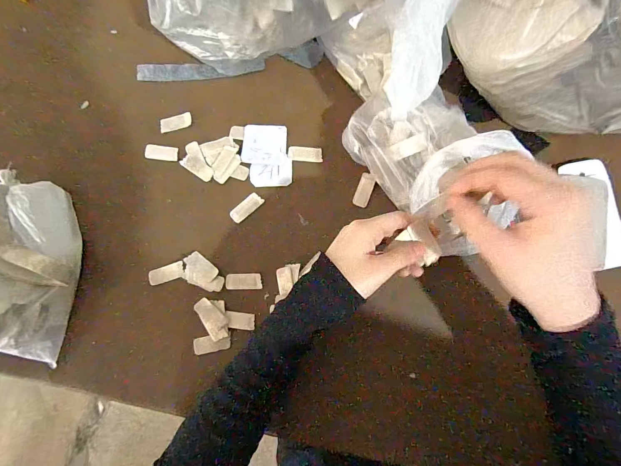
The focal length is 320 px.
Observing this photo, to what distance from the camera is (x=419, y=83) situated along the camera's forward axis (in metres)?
0.296

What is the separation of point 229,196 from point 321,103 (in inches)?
6.36

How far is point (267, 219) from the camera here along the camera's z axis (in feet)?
1.236

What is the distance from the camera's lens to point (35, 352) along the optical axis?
0.344m

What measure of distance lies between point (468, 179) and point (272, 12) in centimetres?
25.5

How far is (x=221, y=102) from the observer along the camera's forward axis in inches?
15.52

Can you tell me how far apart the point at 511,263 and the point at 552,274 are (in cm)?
2.5

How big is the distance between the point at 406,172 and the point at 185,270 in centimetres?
27.3

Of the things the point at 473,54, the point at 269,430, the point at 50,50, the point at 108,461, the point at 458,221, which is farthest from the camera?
the point at 108,461

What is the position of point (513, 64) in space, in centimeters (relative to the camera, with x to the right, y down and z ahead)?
(17.8, -14.8, 27.8)

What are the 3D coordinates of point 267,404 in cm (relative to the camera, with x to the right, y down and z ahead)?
(-4.7, 18.7, 34.5)

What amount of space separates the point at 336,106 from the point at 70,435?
1285 millimetres

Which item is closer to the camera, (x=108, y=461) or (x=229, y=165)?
(x=229, y=165)

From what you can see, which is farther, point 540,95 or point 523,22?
point 540,95

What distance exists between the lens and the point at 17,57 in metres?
0.414

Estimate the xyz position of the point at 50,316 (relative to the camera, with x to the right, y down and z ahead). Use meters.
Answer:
(-0.287, 0.093, 0.349)

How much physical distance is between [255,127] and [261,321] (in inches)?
9.18

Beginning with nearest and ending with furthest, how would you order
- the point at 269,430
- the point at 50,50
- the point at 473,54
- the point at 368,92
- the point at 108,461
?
the point at 473,54
the point at 269,430
the point at 368,92
the point at 50,50
the point at 108,461

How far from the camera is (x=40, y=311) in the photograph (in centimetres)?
34.3

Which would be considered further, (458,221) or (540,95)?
(540,95)

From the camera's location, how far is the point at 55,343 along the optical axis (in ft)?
1.166

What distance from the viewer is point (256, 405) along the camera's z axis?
1.116ft

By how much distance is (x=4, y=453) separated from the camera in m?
1.020
